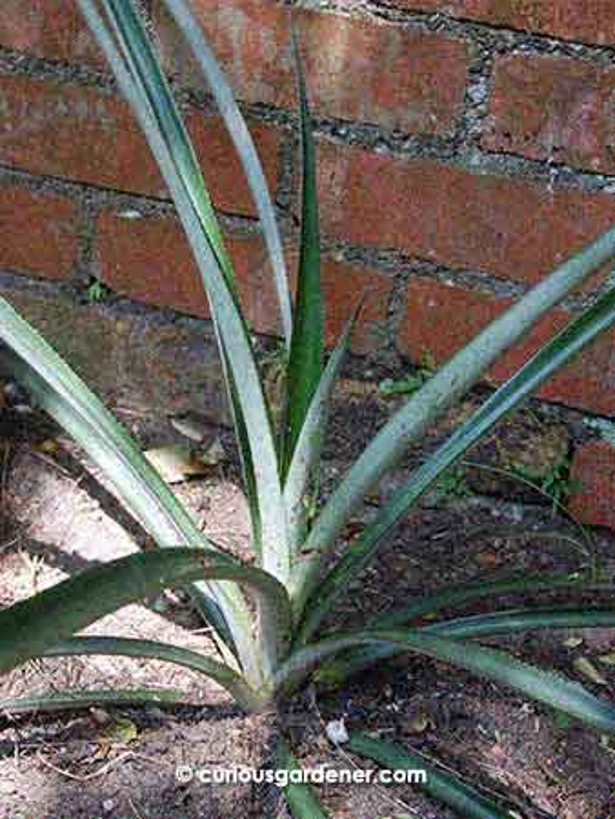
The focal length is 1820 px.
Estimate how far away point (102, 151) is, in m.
1.33
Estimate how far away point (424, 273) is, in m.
1.30
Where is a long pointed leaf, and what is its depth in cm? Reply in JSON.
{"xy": [306, 292], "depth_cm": 114.0}
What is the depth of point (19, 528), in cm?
127.3
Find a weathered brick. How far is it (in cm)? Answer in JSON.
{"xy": [177, 279], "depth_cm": 135.7}
